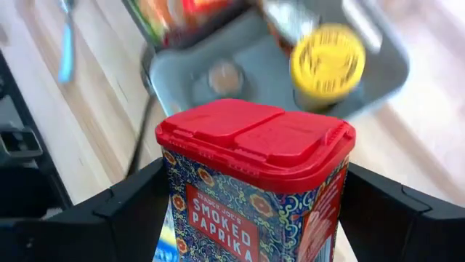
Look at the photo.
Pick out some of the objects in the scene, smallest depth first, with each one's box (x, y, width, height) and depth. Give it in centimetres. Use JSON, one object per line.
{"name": "yellow lidded jar", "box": [290, 24, 75, 87], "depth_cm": 16.0}
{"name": "gray plastic bin", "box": [149, 0, 259, 118], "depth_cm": 25.4}
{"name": "blue spoon", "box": [59, 0, 15, 83], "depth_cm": 35.1}

